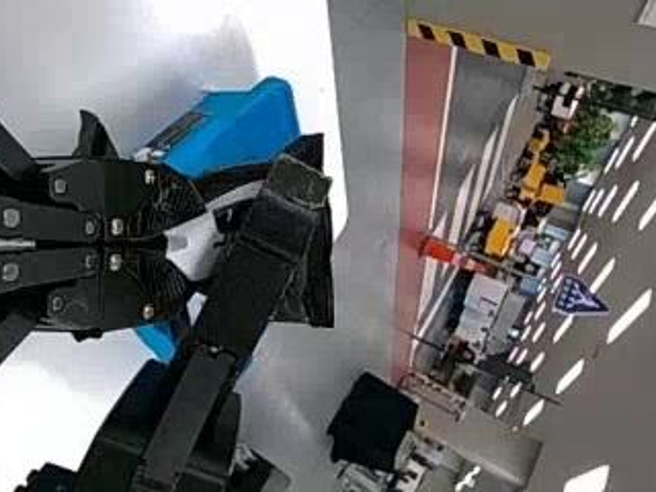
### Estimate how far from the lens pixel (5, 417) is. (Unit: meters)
About 0.37 m

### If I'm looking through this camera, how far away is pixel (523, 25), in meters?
About 2.14 m

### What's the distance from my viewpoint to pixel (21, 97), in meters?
About 0.30 m

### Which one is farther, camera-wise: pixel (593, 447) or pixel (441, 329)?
Pixel (441, 329)

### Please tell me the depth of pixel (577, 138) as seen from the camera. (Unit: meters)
About 9.81 m

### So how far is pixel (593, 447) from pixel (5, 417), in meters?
About 5.80 m

